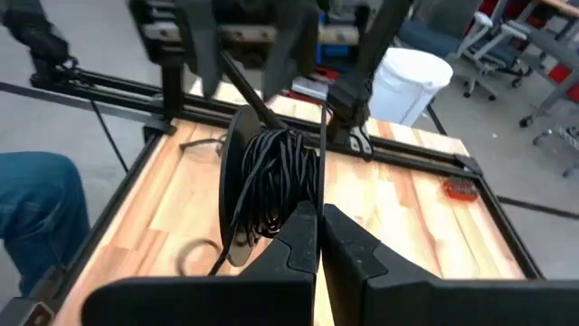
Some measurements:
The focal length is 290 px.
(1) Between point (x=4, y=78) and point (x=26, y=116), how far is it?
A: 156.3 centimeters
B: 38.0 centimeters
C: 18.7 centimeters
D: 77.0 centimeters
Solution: B
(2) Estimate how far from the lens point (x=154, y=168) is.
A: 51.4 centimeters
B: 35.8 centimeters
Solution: A
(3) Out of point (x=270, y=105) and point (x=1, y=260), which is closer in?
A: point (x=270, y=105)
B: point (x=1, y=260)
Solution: A
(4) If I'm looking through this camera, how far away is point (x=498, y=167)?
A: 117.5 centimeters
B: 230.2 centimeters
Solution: B
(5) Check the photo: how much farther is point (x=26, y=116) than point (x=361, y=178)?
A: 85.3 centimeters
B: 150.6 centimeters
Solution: A
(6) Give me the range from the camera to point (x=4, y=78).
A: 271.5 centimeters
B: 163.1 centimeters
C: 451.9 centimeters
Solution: B
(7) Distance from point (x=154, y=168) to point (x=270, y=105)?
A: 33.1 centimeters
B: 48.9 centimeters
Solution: A
